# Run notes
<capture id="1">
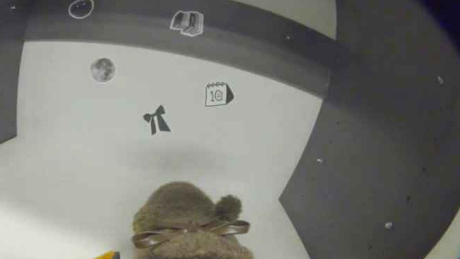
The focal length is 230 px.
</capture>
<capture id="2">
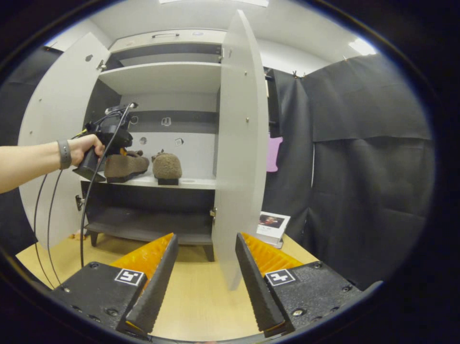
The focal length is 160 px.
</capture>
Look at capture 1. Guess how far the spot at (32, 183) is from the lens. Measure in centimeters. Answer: about 19 centimeters
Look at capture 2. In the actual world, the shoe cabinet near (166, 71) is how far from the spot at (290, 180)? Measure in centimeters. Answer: about 105 centimeters
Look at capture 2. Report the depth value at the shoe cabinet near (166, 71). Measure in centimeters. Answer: about 41 centimeters
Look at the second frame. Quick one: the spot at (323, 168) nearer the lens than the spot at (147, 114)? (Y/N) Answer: N
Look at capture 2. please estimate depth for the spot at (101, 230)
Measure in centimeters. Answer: about 34 centimeters
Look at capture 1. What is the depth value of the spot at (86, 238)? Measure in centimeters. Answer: about 15 centimeters
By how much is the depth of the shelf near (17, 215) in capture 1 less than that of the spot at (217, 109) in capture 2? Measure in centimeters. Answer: 52 centimeters
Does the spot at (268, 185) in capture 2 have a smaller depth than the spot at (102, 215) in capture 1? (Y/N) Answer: N
